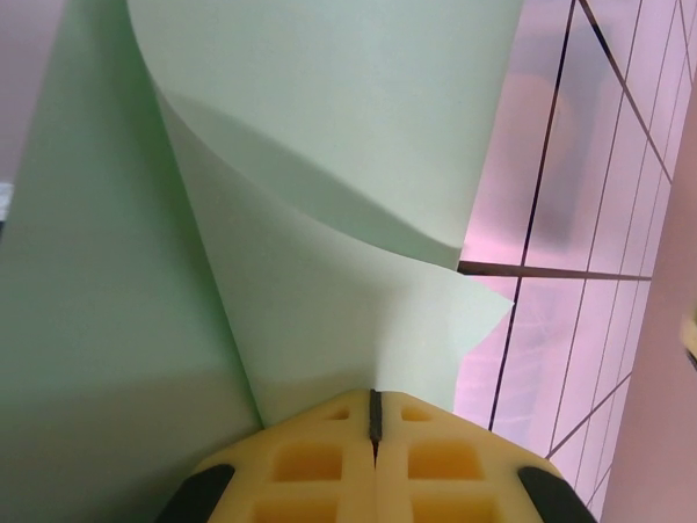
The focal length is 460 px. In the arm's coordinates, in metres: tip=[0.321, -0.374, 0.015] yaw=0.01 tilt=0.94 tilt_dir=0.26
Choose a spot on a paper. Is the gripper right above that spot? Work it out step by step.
Paper: pixel (325, 140)
Where the gripper would land: (352, 403)
Offset right in the image ≈ -0.008 m
Offset up in the image ≈ 0.054 m
Image right, in the arm's axes = (cos(yaw), sin(yaw)) = (cos(0.01), sin(0.01)) = (1.000, 0.010)
Image up, in the arm's axes = (-sin(yaw), cos(yaw)) = (-0.010, 1.000)
Move = offset right · image right + offset up · image up = -0.008 · (1.000, 0.010) + 0.054 · (-0.010, 1.000) = (-0.009, 0.054) m
Target = tip + move = (0.321, -0.374) + (-0.009, 0.054) = (0.312, -0.320) m
Distance to move = √((-0.009)² + 0.054²) = 0.055 m
Lined up (within 0.02 m)? 0.055 ≥ 0.02, so no
